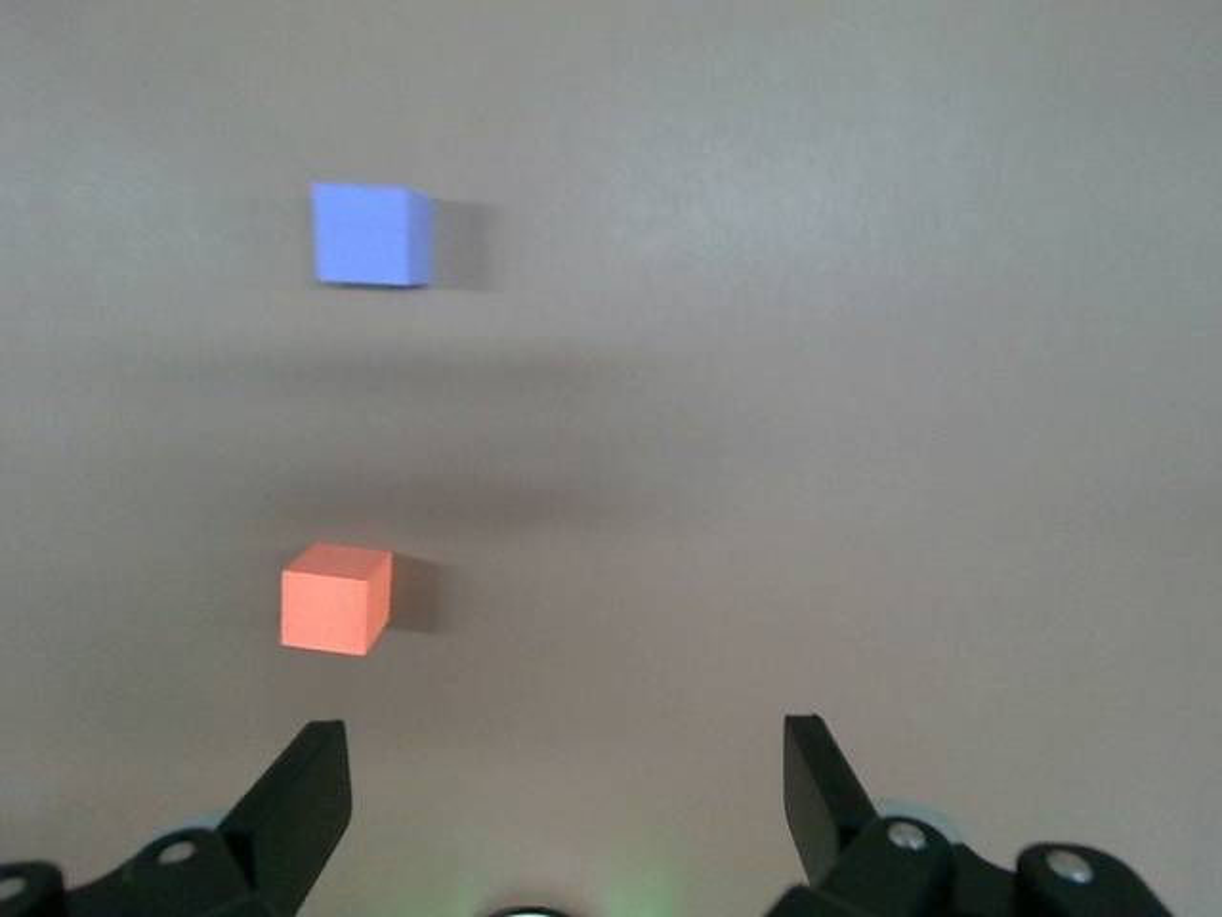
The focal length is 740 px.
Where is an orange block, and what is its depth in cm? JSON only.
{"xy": [337, 587], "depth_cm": 53.1}
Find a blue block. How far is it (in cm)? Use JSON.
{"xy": [371, 228], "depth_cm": 46.6}
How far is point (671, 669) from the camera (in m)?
0.609
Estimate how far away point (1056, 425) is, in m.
0.549
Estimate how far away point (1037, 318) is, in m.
0.529
